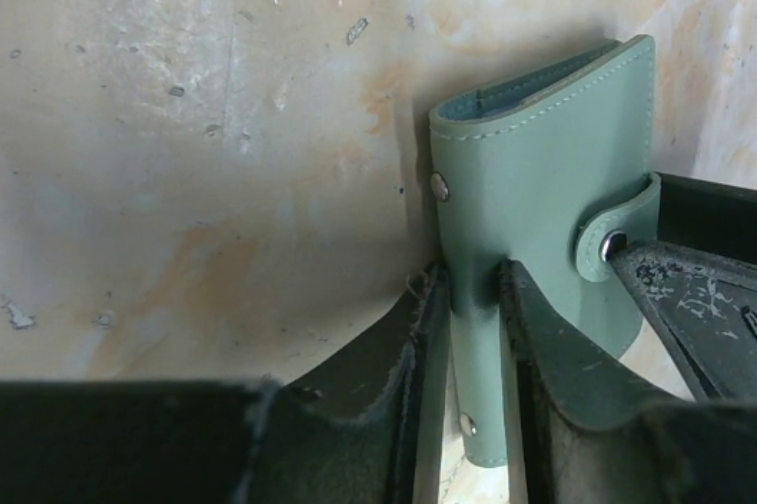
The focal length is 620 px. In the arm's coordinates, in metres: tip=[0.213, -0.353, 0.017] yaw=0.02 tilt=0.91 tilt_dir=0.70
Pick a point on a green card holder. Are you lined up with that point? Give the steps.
Green card holder: pixel (543, 181)
Spot straight below the gripper: (471, 275)
Offset right in the image ≈ 0.015 m
Offset up in the image ≈ 0.023 m
Image right, in the arm's axes = (cos(yaw), sin(yaw)) = (cos(0.02), sin(0.02)) = (1.000, 0.020)
Image up, in the arm's axes = (-sin(yaw), cos(yaw)) = (-0.020, 1.000)
Move = offset right × image right + offset up × image up = 0.015 × (1.000, 0.020) + 0.023 × (-0.020, 1.000) = (0.015, 0.023) m
Target = tip + move = (0.213, -0.353) + (0.015, 0.023) = (0.228, -0.330) m
Length of the move = √(0.015² + 0.023²) = 0.027 m
Lined up (within 0.02 m)? 0.027 ≥ 0.02, so no
